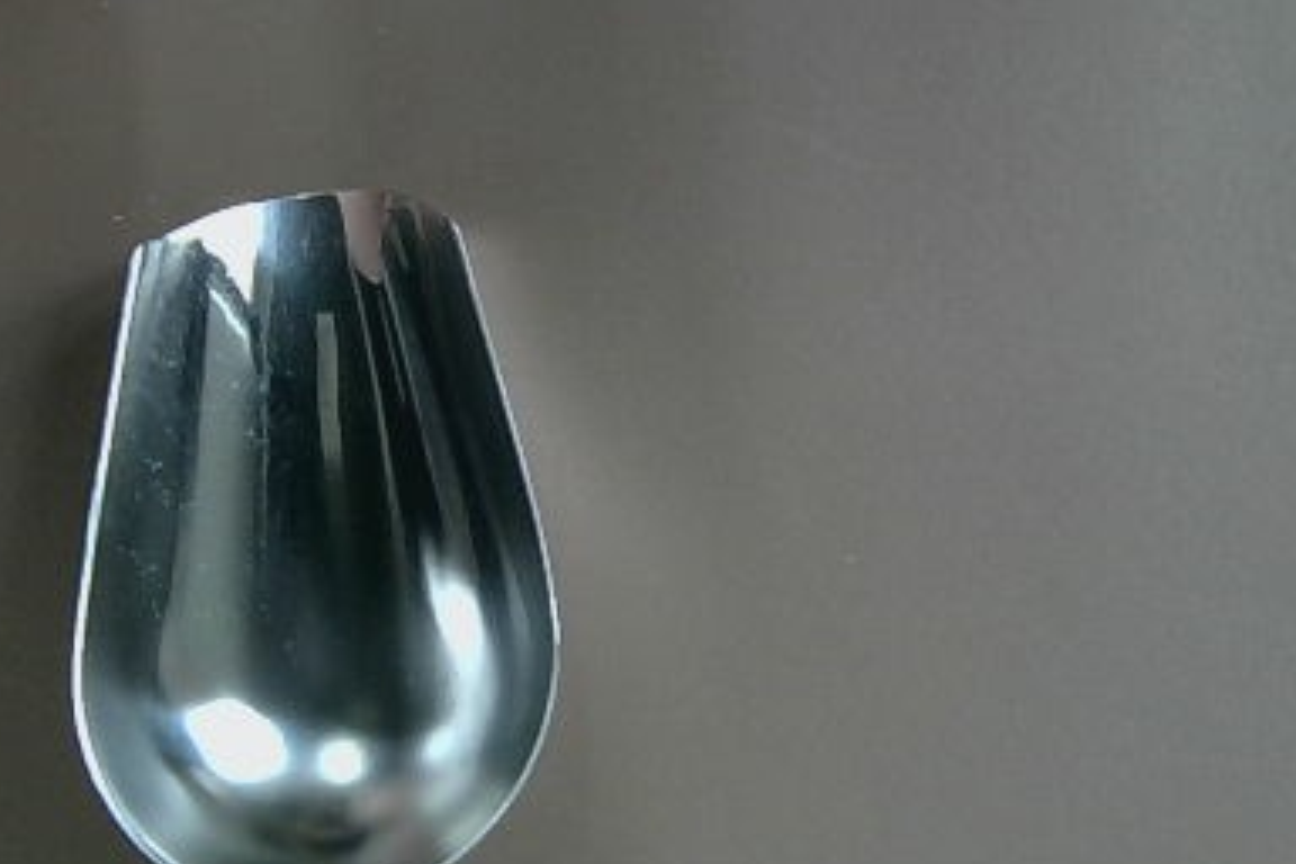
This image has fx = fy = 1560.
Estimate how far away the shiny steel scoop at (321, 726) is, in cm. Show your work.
Actual size ≈ 9.4 cm
Edge pixels: (75, 708), (540, 743)
Size in the image = √((540 - 75)² + (743 - 708)²) = 466 px
Distance from the camera = focal length · actual size / size in the image = 1560 · 9.4 / 466 = 31.5 cm
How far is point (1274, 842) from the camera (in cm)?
32.8
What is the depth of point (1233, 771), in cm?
32.8
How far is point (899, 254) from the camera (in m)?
0.331
